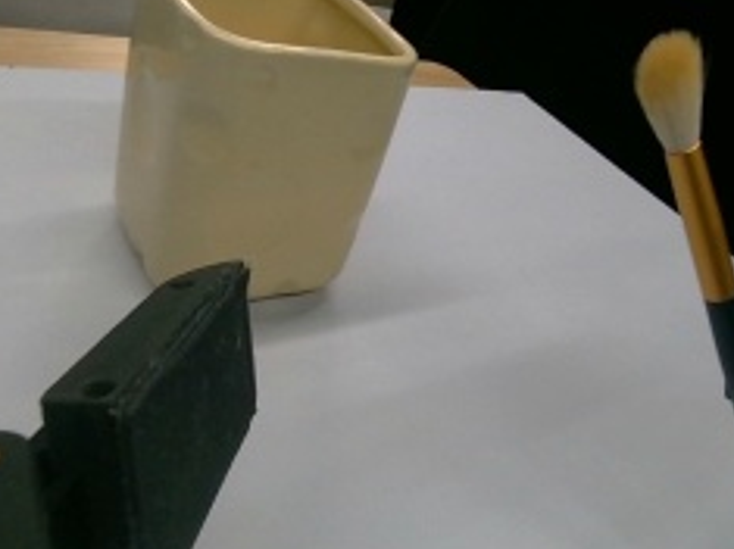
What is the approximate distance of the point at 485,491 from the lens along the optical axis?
0.773 feet

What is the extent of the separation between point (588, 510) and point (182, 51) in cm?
20.7

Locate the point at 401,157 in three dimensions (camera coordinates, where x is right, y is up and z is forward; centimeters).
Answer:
(2.2, 7.3, 42.0)

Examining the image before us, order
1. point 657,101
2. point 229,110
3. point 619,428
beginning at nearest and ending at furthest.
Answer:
1. point 657,101
2. point 229,110
3. point 619,428

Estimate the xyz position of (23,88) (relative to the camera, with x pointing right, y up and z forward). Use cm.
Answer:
(-17.2, 9.4, 35.5)

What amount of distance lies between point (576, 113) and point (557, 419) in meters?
1.035

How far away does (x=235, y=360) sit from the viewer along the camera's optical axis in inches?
3.67

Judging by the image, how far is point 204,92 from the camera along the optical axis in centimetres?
20.7

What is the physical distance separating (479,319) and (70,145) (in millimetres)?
207

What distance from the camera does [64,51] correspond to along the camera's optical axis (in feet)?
1.437

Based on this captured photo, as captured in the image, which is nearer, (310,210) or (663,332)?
(310,210)

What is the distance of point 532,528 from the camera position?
22.8cm

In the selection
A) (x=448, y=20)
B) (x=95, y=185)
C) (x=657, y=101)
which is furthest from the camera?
(x=448, y=20)

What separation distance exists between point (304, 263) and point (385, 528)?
0.348 ft

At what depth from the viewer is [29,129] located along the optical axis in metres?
0.329

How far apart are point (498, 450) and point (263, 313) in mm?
106

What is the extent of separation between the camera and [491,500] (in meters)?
0.233

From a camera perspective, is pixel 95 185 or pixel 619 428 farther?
pixel 95 185

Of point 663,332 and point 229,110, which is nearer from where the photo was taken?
point 229,110

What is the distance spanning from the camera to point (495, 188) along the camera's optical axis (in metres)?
0.424

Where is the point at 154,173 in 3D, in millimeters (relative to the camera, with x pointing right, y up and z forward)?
(-72, 35, 240)

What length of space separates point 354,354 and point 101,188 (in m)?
0.137

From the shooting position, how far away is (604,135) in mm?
1151
